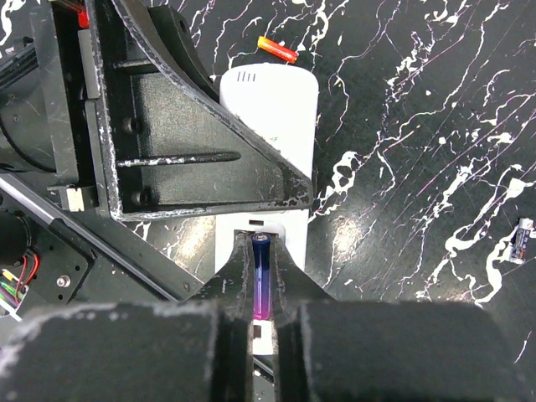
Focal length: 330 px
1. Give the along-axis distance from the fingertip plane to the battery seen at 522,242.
approximately 3.3 inches
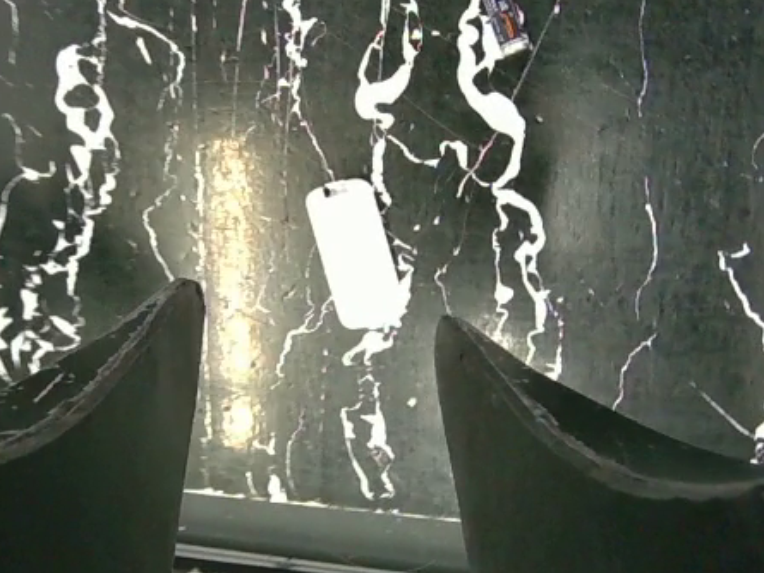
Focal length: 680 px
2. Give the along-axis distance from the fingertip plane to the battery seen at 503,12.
approximately 5.4 inches
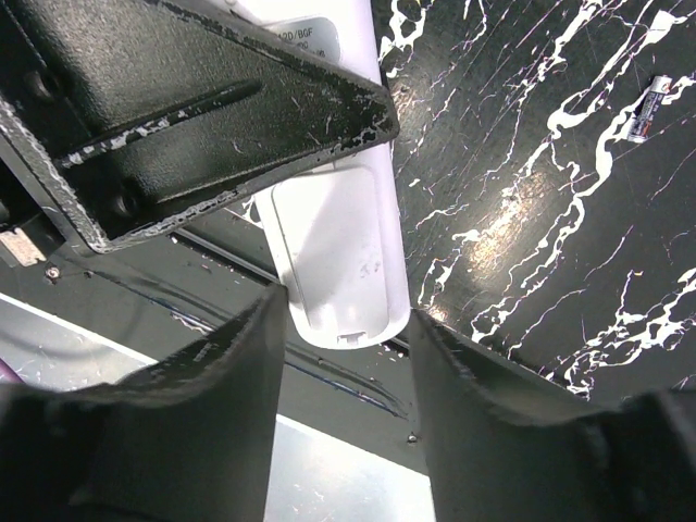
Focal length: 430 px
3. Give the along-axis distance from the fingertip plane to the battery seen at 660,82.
approximately 7.3 inches
